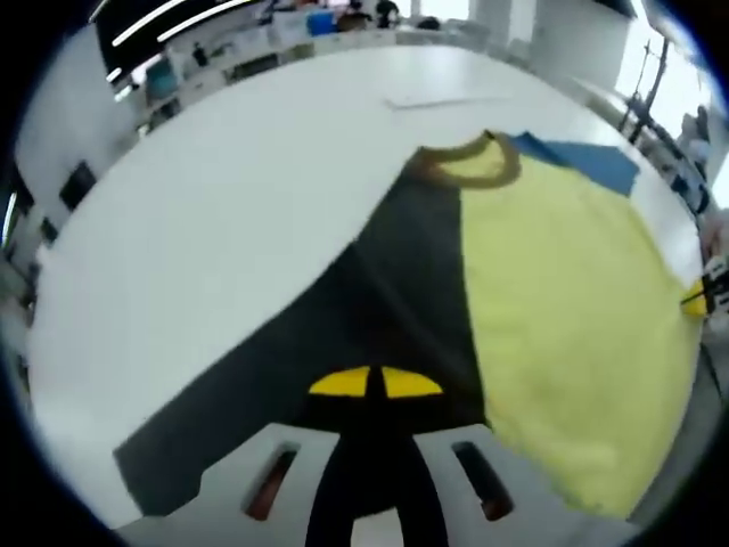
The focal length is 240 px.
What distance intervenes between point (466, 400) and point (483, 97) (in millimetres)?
462

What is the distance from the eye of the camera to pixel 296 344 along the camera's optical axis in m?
0.13

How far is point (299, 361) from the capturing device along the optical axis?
0.13 metres

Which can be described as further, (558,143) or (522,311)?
(558,143)

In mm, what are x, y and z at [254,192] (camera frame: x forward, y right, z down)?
(207, -115, -73)

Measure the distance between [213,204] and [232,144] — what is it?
0.13 metres

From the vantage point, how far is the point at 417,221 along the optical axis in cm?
17.2

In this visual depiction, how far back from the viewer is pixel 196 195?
217 mm

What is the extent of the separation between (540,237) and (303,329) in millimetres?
189

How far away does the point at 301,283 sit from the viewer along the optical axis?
0.16 meters

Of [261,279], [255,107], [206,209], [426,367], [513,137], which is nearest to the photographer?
[426,367]

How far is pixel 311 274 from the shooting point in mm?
160

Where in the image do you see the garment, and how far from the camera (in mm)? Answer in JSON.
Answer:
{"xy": [558, 296], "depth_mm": 136}

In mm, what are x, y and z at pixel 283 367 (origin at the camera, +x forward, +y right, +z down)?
(126, -53, 59)

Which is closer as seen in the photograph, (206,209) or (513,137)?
(206,209)

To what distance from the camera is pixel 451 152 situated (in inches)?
8.44

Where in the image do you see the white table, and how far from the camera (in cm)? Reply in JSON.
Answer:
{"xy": [205, 205], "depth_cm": 20.6}

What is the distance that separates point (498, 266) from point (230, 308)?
18.9cm

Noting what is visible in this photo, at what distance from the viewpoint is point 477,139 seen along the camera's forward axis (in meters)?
0.23
